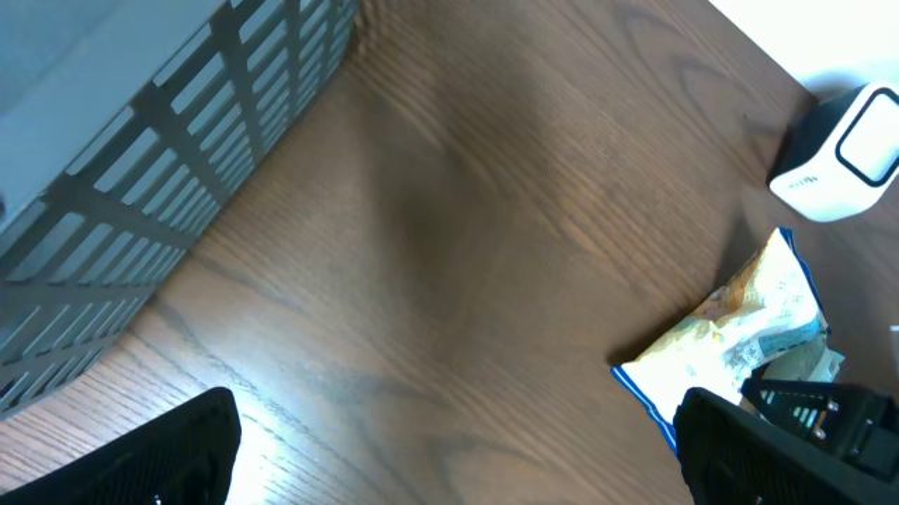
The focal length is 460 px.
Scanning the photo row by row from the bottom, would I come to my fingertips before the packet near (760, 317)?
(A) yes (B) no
A
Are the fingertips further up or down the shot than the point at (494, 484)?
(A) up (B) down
A
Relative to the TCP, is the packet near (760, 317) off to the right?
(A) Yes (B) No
A
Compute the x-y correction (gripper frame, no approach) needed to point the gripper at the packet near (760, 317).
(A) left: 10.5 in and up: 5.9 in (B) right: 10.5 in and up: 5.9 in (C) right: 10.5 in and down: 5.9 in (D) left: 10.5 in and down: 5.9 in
C
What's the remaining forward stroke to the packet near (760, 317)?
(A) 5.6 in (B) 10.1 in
B
